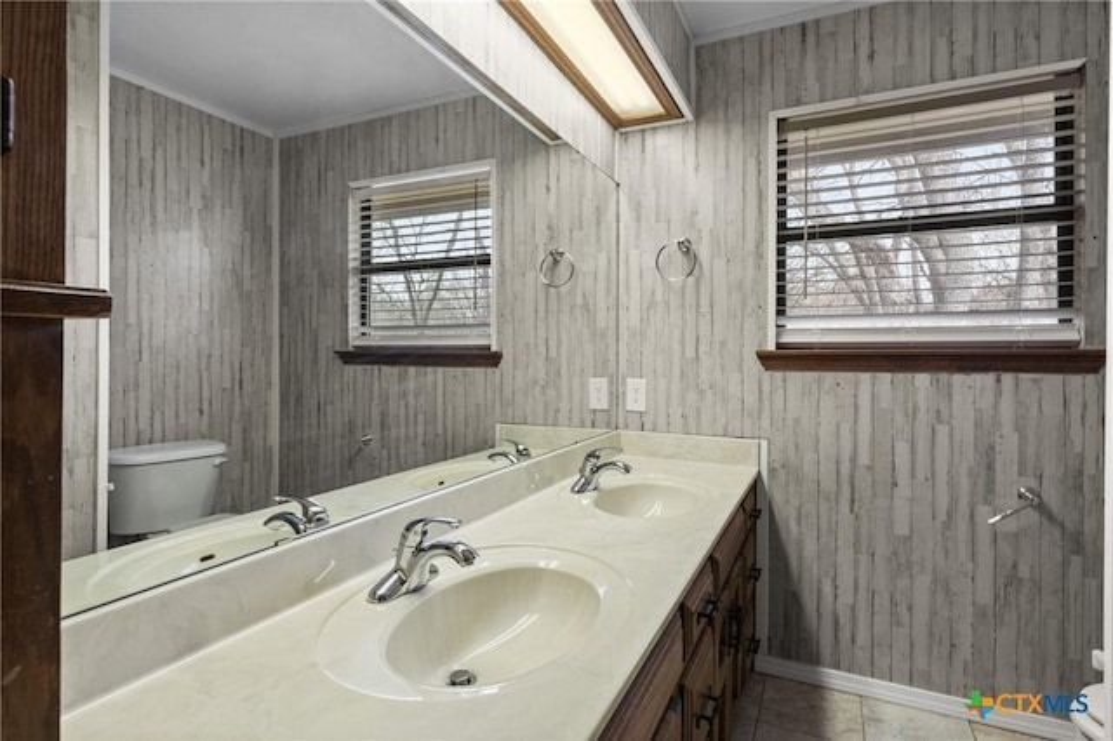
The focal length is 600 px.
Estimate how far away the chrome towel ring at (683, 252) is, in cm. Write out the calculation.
Opposite edges: (653, 259), (699, 259)
Actual size ≈ 17.7 cm
Apparent size = 699 − 653 = 46 px
Depth = focal length × actual size ÷ apparent size = 600 × 17.7 ÷ 46 = 230.9 cm
